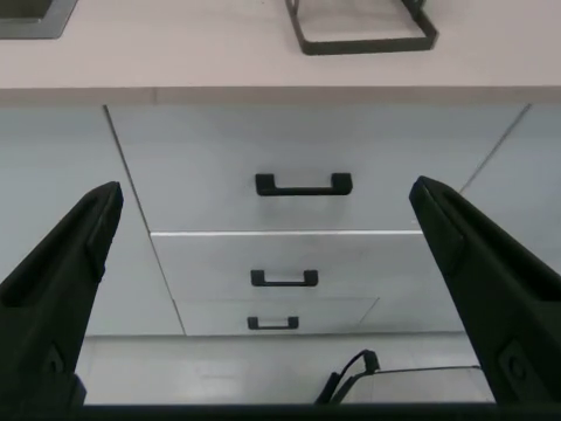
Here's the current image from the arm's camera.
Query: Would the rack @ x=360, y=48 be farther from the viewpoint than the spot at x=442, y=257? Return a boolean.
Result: true
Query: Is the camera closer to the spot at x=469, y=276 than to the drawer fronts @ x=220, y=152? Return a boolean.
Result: true
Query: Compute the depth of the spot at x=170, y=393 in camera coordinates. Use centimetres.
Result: 82 centimetres
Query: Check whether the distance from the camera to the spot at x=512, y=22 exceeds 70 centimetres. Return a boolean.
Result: false
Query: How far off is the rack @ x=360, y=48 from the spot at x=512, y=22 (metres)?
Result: 0.17 metres
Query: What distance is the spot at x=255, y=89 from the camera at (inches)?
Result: 11 inches
